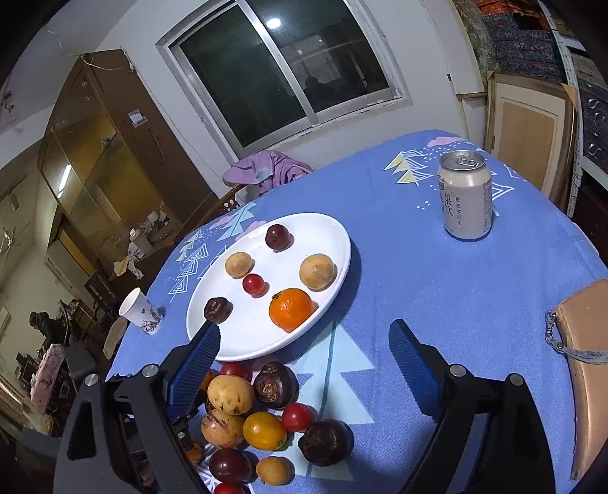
Does the spot at 107,301 appear deeper in the image than the spot at 338,84? (yes/no) Yes
Does the spot at 366,398 appear deeper in the image than the spot at 263,76? (yes/no) No
Does the spot at 380,377 appear deeper in the image than the spot at 459,255? (yes/no) No
Estimate the real-world distance between the spot at 380,377 and the spot at 459,255. In centimeters, please. Roughly is fine. Leave out the unit. 16
What's the distance to the spot at 375,176 from the camera position in centimeters? Roughly is fine. Leave out the unit. 42
What's the distance between the spot at 375,176 and the spot at 263,76 in centimeters? Roughly is fine. Leave out the unit. 122
how far away is the spot at 107,301 from the spot at 338,84
In centimeters, please. Roughly is fine. Leave out the unit. 239
